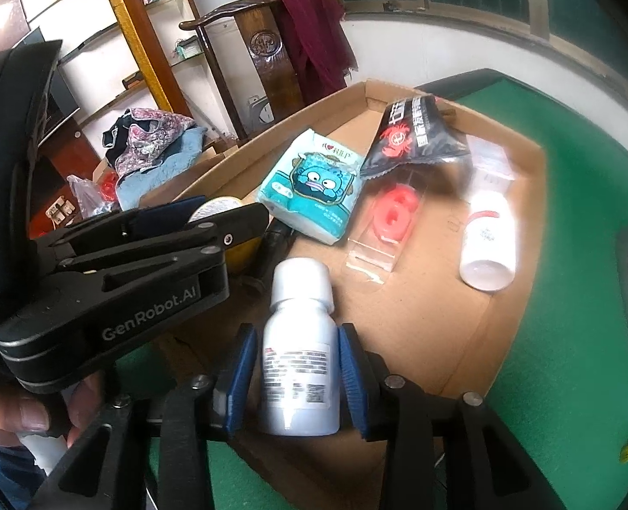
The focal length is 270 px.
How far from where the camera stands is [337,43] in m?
0.674

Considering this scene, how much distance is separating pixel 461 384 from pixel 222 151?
5.116 feet

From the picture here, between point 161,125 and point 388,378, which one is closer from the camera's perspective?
point 388,378

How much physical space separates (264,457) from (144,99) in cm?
166.7

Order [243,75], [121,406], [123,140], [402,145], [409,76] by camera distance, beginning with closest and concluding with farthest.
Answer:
1. [121,406]
2. [402,145]
3. [123,140]
4. [409,76]
5. [243,75]

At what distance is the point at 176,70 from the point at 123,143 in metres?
0.558

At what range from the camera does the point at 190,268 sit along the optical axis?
0.073 meters

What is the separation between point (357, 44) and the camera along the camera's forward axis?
1.171 m

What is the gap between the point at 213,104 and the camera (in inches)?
55.24

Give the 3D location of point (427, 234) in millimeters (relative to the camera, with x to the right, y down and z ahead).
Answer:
(71, -13, 157)

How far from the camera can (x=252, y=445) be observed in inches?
3.41

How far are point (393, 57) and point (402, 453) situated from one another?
1566mm

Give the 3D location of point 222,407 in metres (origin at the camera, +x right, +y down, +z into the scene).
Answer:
(-0.026, 0.044, 0.066)

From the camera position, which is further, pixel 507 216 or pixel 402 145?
pixel 402 145

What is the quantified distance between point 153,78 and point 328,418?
1608 millimetres

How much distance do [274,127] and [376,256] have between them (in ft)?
0.428

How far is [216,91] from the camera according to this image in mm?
1315

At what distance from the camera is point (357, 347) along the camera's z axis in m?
0.096

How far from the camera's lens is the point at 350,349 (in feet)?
0.311

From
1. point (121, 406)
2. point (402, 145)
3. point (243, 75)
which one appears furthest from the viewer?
point (243, 75)

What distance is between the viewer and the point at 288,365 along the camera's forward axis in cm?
9.2

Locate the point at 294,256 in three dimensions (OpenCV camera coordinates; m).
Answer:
(-0.012, 0.001, 0.162)

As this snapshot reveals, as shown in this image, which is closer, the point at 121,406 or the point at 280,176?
the point at 121,406
